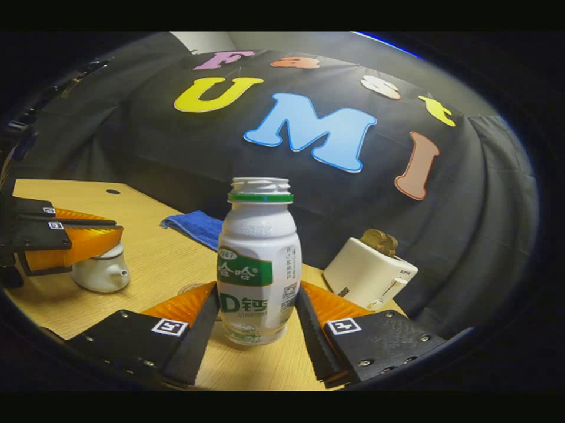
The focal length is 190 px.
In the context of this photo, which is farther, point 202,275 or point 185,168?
point 185,168

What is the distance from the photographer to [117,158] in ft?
1.82

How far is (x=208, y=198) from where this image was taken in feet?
1.95

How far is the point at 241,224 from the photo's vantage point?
10.7cm

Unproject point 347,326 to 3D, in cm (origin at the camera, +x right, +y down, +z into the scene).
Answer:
(3.4, 6.0, 7.3)

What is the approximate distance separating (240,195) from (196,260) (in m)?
0.27

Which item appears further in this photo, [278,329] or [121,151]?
[121,151]

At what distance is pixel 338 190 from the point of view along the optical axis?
53.2 cm

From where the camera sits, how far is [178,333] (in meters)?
0.06

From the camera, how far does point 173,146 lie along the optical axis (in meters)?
0.60

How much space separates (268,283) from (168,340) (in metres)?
0.07

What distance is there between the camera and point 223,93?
565 millimetres

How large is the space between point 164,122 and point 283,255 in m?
0.79

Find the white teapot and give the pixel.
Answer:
[105, 276]

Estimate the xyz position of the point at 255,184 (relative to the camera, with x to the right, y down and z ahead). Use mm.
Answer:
(-15, -18, 109)

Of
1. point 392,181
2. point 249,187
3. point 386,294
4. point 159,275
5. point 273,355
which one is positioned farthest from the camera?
point 392,181

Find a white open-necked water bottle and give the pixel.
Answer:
[259, 235]

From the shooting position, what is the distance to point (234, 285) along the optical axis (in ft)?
0.35
